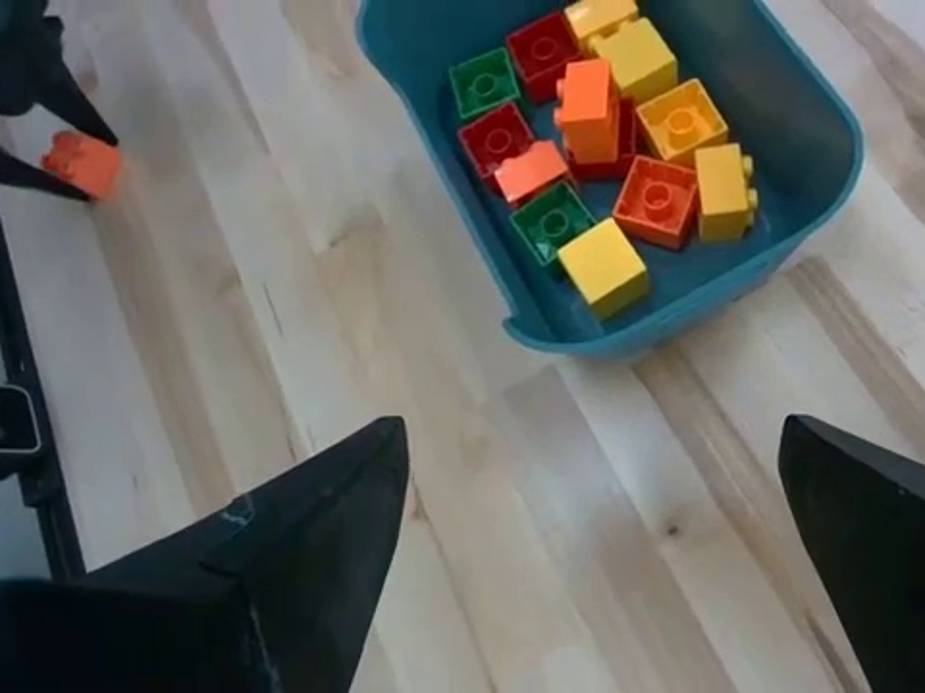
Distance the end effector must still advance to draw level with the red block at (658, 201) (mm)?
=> Close to 205 millimeters.
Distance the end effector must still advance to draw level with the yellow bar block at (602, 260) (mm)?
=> Close to 175 millimeters.
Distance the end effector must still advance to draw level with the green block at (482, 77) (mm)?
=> Close to 249 millimeters.
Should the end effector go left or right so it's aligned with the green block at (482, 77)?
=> For the green block at (482, 77), it's left.
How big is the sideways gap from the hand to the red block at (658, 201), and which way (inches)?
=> 1.6 inches to the right, approximately.
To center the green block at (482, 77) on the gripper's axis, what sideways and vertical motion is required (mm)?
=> You'd move 45 millimeters to the left and 69 millimeters up.
